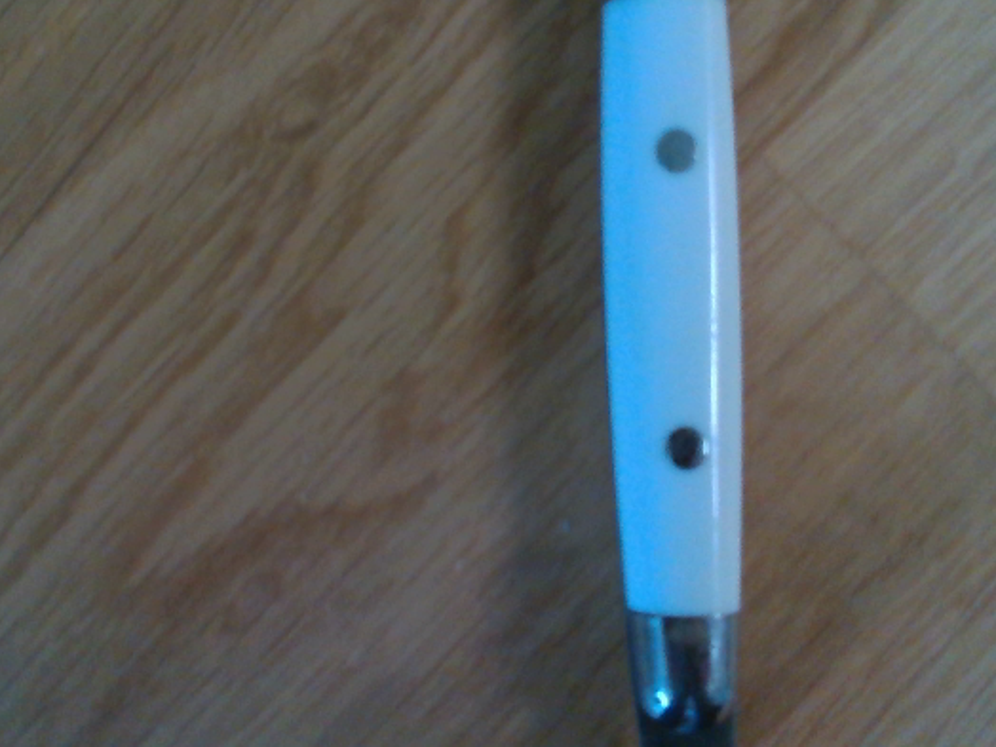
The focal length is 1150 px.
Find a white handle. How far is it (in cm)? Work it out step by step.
Position in the image: (668, 95)
Edge pixels: (607, 304), (738, 300)
Apparent size = √((738 - 607)² + (304 - 300)²) = 131 px
Real size ≈ 1.5 cm
Depth = focal length × real size / apparent size = 1150 × 1.5 / 131 = 13.2 cm
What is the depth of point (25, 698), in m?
0.144
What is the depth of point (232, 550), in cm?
14.6
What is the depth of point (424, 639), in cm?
14.6
